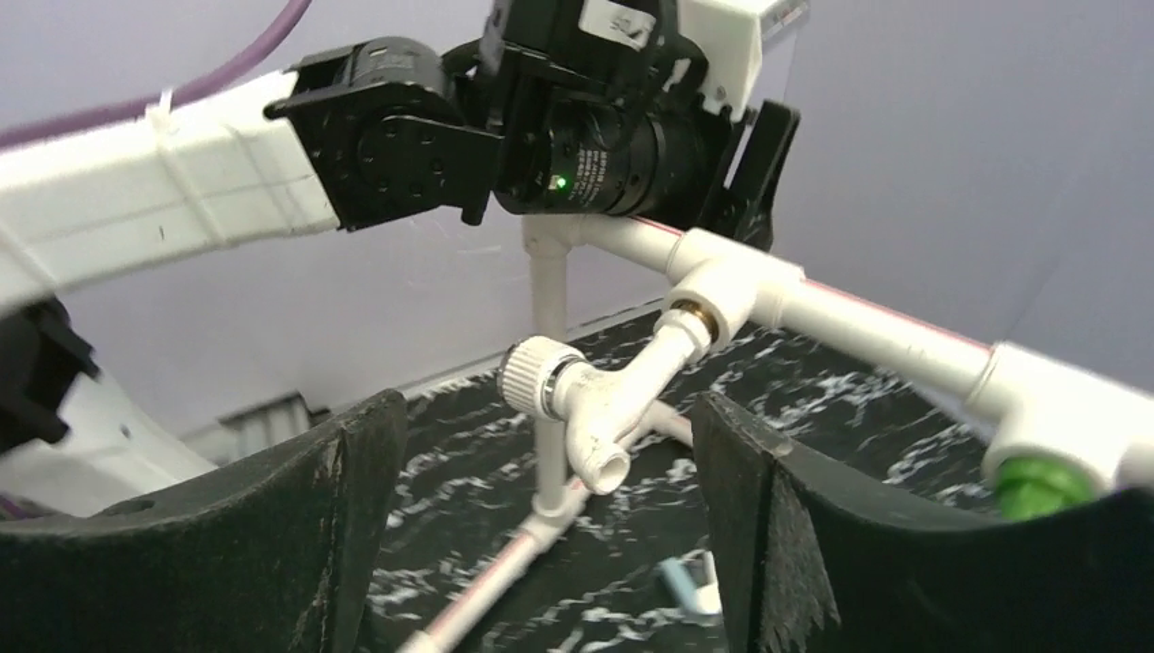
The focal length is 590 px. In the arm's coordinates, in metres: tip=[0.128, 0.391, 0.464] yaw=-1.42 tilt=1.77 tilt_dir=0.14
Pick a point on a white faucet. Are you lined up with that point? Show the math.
White faucet: at (599, 406)
Going straight down, the gripper lands: below the image
Error right in the image ≈ 0.016 m
Error up in the image ≈ 0.065 m
Image right, in the arm's axes = (cos(yaw), sin(yaw)) = (cos(-1.42), sin(-1.42)) = (0.150, -0.989)
Image up, in the arm's axes = (-sin(yaw), cos(yaw)) = (0.989, 0.150)
Move = error right * image right + error up * image up = 0.016 * (0.150, -0.989) + 0.065 * (0.989, 0.150) = (0.067, -0.006) m
New position = tip + move = (0.128, 0.391) + (0.067, -0.006) = (0.195, 0.385) m
Distance to move = sqrt(0.067^2 + (-0.006)^2) = 0.067 m
Lined up (within 0.02 m)? 0.067 >= 0.02, so no
